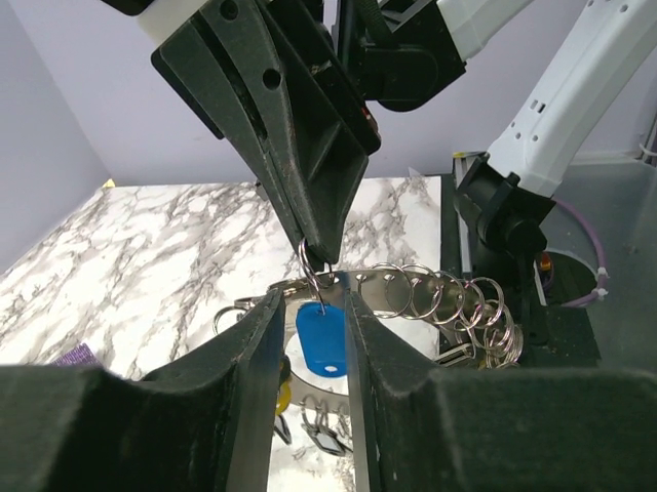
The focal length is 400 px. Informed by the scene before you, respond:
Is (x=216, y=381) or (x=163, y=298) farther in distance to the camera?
(x=163, y=298)

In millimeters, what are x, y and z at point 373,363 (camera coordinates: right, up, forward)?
(9, -23, 82)

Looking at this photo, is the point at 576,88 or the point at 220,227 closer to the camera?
the point at 576,88

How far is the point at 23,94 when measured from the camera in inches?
27.91

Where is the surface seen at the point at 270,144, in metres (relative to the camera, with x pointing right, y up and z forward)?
(-0.025, 0.045, 0.168)

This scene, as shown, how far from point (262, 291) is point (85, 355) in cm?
21.6

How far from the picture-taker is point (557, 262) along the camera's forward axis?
1.625 ft

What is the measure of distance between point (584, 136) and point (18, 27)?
896mm

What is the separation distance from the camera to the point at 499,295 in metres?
0.42

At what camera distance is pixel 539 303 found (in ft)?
1.46

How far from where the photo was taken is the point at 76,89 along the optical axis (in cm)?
77.1

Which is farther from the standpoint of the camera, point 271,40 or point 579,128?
point 579,128

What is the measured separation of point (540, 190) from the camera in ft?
1.22

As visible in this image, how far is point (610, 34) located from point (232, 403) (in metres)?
0.38

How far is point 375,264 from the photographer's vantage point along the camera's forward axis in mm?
543

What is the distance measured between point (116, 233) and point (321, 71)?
64.2cm

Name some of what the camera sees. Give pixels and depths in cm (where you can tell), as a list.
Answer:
- blue-capped key (320, 341): 16.5 cm
- looped silvery keyring (415, 294)

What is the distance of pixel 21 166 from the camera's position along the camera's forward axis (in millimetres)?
709
